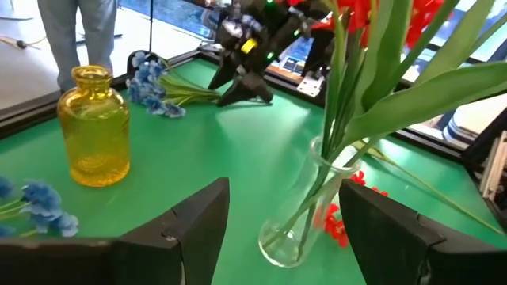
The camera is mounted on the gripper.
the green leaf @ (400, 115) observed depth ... 14.1 centimeters
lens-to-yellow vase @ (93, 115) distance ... 25.5 centimeters
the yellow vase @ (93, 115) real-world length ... 13.7 centimeters
